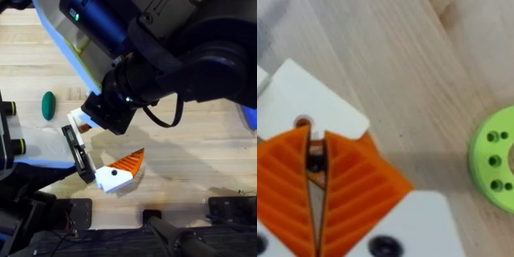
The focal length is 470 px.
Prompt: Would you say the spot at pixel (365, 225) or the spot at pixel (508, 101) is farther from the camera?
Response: the spot at pixel (508, 101)

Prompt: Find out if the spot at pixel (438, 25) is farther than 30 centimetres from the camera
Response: yes

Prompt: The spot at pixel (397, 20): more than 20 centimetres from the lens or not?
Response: yes

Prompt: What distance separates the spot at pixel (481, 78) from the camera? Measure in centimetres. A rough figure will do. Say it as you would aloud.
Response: thirty-nine centimetres

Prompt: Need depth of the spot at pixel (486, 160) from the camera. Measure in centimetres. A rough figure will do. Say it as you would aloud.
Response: thirty-eight centimetres

